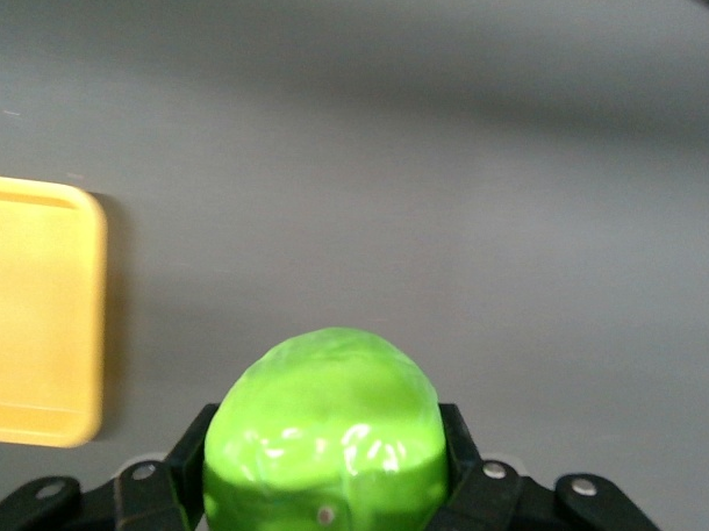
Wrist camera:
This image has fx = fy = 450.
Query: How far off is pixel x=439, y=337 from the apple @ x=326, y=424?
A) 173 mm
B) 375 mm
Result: B
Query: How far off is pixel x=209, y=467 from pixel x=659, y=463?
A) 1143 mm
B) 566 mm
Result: B
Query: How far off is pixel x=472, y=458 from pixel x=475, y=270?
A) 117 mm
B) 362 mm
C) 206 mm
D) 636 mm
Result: B
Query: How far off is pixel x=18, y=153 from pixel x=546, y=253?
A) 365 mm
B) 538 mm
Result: B
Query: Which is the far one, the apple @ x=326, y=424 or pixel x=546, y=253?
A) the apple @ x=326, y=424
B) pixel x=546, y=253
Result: B
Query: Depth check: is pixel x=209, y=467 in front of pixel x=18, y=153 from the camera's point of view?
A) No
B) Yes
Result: B
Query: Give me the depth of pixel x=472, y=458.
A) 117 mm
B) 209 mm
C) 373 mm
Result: A
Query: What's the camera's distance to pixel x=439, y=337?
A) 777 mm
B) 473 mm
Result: B
